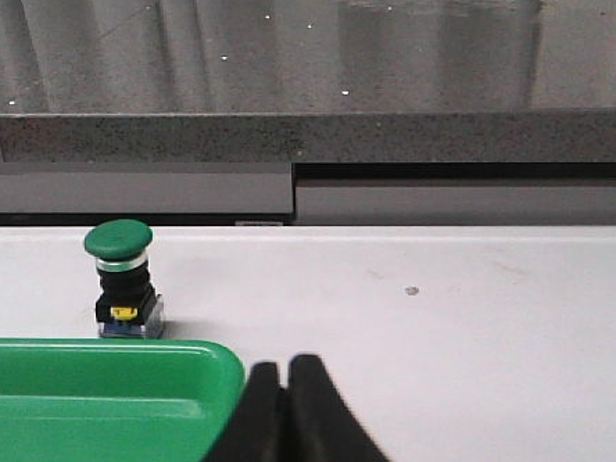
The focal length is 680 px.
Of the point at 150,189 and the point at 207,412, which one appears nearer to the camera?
the point at 207,412

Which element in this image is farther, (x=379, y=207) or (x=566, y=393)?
(x=379, y=207)

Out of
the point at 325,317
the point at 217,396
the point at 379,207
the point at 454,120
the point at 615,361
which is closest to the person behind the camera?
the point at 217,396

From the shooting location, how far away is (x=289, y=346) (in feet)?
1.363

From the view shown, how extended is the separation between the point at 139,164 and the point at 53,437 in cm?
23.6

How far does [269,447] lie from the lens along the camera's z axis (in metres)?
0.084

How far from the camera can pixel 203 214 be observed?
55.8 cm

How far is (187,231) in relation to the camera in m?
0.549

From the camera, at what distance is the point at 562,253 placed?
50.1cm

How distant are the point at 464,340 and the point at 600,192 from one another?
7.63 inches

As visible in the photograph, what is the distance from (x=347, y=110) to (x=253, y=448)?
16.98 inches

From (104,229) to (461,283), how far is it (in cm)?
23.9

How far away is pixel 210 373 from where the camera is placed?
14.49 inches

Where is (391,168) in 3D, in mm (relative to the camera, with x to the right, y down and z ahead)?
(65, -48, 527)

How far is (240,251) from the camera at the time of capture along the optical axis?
0.518m

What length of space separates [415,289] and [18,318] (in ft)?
0.872

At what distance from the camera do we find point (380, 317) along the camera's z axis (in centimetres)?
43.9

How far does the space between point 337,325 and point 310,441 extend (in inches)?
13.73

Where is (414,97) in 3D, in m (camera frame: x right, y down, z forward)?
(0.081, -0.101, 0.519)

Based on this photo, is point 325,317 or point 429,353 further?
point 325,317

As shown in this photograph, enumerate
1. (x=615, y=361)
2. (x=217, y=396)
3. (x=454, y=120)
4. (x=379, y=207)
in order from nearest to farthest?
1. (x=217, y=396)
2. (x=615, y=361)
3. (x=454, y=120)
4. (x=379, y=207)

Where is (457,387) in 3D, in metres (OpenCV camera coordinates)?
(0.083, 0.087, 0.381)

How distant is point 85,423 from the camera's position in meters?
0.362
